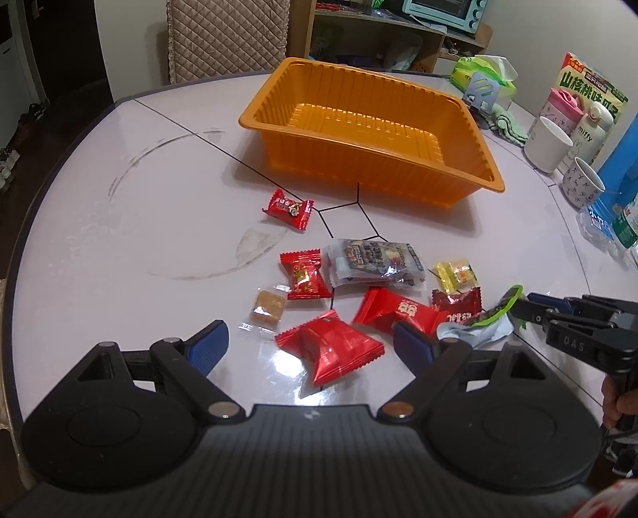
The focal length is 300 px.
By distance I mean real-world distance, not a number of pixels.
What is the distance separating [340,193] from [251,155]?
0.115 meters

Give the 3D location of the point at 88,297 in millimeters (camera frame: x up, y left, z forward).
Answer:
(-40, 200, 210)

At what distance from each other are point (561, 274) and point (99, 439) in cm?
45.8

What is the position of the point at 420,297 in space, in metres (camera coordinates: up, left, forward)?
(-0.041, -0.098, 0.254)

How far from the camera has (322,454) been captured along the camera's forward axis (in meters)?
0.047

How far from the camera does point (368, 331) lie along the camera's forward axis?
0.758ft

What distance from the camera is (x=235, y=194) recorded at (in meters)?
0.294

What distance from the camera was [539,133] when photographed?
394mm

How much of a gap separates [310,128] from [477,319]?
0.304 metres

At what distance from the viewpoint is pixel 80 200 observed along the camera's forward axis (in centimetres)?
26.6

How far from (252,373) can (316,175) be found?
216 millimetres

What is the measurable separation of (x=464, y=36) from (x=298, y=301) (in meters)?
1.431

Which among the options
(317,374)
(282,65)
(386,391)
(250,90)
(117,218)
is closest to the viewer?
(317,374)

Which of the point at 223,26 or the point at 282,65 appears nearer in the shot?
the point at 282,65

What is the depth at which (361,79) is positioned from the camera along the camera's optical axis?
0.376 m

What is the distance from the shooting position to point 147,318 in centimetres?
21.1

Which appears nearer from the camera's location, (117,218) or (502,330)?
(502,330)

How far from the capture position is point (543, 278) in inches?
11.31

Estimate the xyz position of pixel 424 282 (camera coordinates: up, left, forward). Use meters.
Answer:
(-0.027, -0.100, 0.250)

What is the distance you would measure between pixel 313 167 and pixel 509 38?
1.350 meters

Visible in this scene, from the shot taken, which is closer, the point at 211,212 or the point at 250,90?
the point at 211,212

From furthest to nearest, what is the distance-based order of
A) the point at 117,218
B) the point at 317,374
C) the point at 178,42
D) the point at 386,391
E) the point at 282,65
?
1. the point at 178,42
2. the point at 282,65
3. the point at 117,218
4. the point at 386,391
5. the point at 317,374

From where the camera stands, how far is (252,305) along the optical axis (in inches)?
9.10
